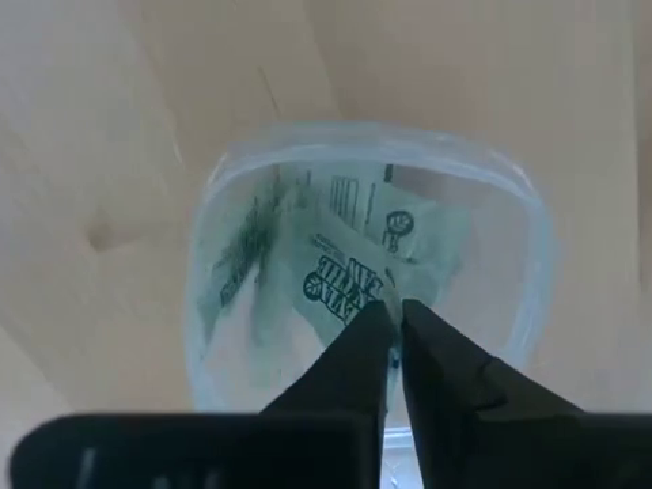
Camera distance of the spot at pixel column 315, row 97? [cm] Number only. 13.2
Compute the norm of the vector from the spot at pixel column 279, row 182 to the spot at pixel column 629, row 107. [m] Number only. 0.115
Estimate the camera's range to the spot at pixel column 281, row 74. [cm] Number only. 12.9
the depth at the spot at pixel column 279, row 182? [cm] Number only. 13.4
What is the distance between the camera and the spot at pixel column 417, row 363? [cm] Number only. 8.5
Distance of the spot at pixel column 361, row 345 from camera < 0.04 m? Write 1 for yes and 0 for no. 0
